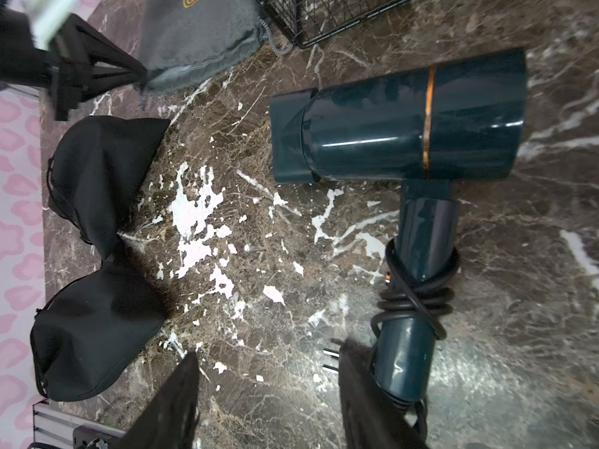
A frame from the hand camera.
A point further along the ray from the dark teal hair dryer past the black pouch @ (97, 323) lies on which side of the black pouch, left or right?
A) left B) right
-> A
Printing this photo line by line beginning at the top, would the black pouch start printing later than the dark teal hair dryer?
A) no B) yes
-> B
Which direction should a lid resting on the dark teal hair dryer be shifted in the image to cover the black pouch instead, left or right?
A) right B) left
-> B
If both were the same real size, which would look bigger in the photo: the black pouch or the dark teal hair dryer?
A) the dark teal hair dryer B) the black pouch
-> A
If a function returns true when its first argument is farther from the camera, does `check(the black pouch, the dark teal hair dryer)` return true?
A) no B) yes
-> B
